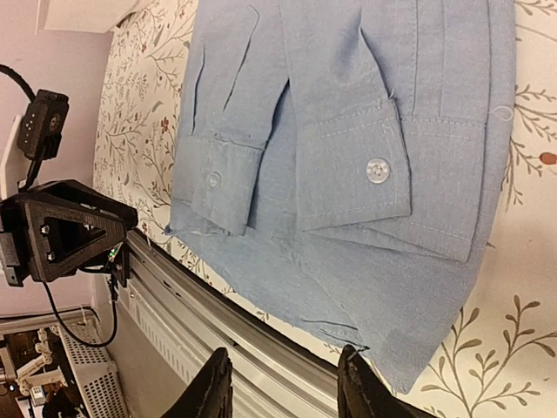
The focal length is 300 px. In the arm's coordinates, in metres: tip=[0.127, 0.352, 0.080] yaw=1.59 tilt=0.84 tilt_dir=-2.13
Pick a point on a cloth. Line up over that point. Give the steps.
Cloth: at (319, 185)
Going straight down, the gripper lands at: (369, 307)
Error right in the picture ≈ -0.028 m
Error up in the picture ≈ 0.063 m
Picture right, in the arm's axes = (cos(yaw), sin(yaw)) = (cos(1.59), sin(1.59)) = (-0.019, 1.000)
Picture up, in the arm's axes = (-sin(yaw), cos(yaw)) = (-1.000, -0.019)
Move = error right · picture right + error up · picture up = -0.028 · (-0.019, 1.000) + 0.063 · (-1.000, -0.019) = (-0.062, -0.029) m
New position = tip + move = (0.127, 0.352) + (-0.062, -0.029) = (0.065, 0.323) m
Length of the move = √((-0.062)² + (-0.029)²) = 0.068 m
Lined up to begin with (within 0.02 m)? 0.068 ≥ 0.02, so no
